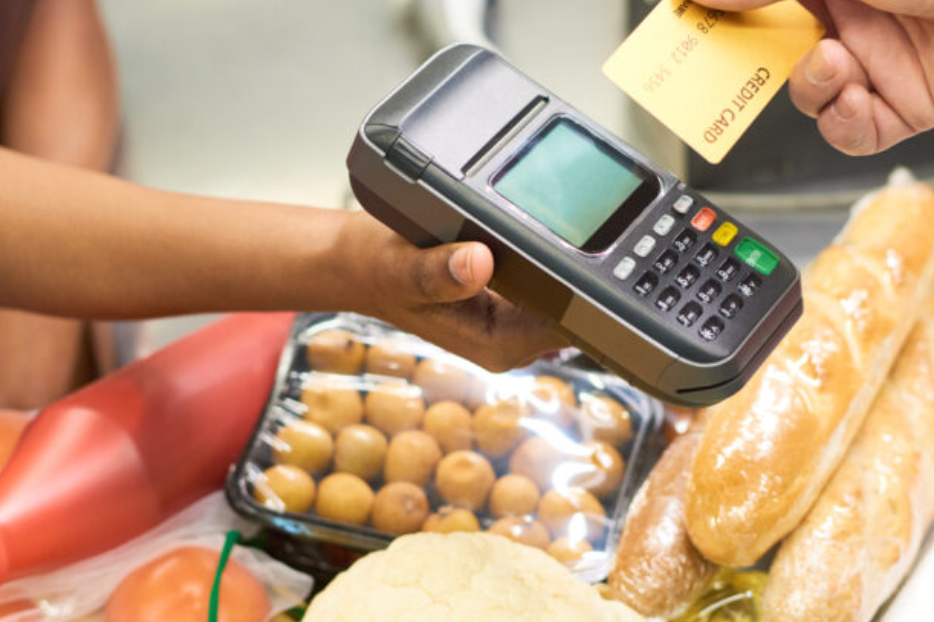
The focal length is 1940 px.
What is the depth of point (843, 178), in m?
1.171
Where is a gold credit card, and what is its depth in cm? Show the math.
Location: (711, 64)
Opposite edges: (625, 92), (823, 29)
Size in pixels = sqrt((823 - 625)^2 + (92 - 29)^2) = 208 px
Physical size ≈ 8.3 cm
Depth = focal length * physical size / size in pixels = 1940 * 8.3 / 208 = 77.4 cm
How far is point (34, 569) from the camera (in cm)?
88.1
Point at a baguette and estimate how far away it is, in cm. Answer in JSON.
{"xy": [884, 482], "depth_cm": 90.7}
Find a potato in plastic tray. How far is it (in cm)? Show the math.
Location: (436, 448)
Opposite edges: (251, 439), (651, 460)
Size in pixels = sqrt((651 - 251)^2 + (460 - 439)^2) = 401 px
Physical size ≈ 19.1 cm
Depth = focal length * physical size / size in pixels = 1940 * 19.1 / 401 = 92.4 cm
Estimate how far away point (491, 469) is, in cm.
91.8
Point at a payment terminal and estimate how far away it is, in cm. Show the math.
Location: (575, 226)
Opposite edges: (384, 101), (769, 352)
Size in pixels = sqrt((769 - 384)^2 + (352 - 101)^2) = 460 px
Physical size ≈ 18.7 cm
Depth = focal length * physical size / size in pixels = 1940 * 18.7 / 460 = 78.9 cm
